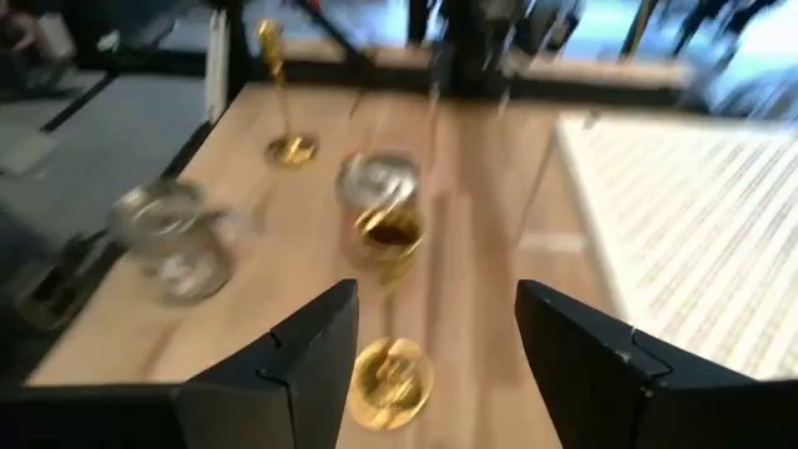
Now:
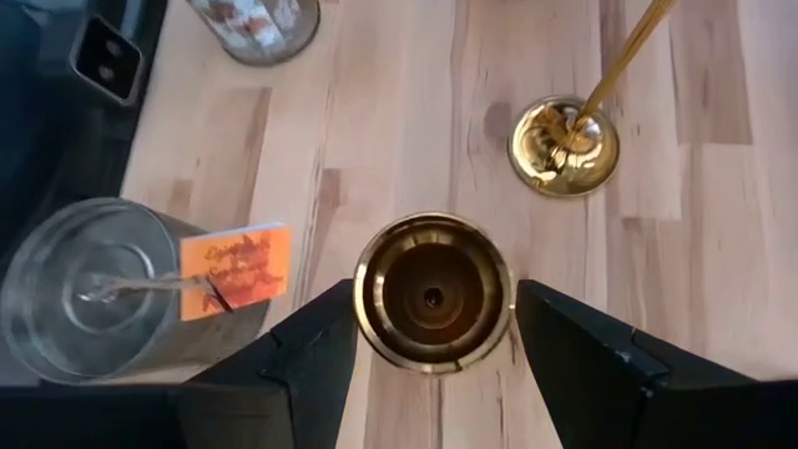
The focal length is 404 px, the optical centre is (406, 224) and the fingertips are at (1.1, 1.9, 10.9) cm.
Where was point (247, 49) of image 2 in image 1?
[167, 294]
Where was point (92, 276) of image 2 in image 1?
out of view
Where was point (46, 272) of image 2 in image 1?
out of view
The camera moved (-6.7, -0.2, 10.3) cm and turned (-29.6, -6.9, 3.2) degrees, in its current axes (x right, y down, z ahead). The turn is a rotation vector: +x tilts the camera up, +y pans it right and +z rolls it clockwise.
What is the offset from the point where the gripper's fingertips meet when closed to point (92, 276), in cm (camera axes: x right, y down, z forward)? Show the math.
Same point in image 1: out of view, so can't triangulate
Depth ≈ 16.7 cm
Right of the camera ≈ -13.2 cm
Down from the camera ≈ 2.2 cm
Offset = (right, down, depth) - fingertips = (-13.2, 2.2, 16.7) - (1.1, 1.9, 10.9) = (-14.3, 0.3, 5.8) cm
Between the fingers? no
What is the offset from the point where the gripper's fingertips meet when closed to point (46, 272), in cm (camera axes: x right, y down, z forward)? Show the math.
Same point in image 1: out of view, so can't triangulate
Depth ≈ 16.8 cm
Right of the camera ≈ -15.2 cm
Down from the camera ≈ 2.0 cm
Offset = (right, down, depth) - fingertips = (-15.2, 2.0, 16.8) - (1.1, 1.9, 10.9) = (-16.3, 0.1, 5.9) cm
Between the fingers? no
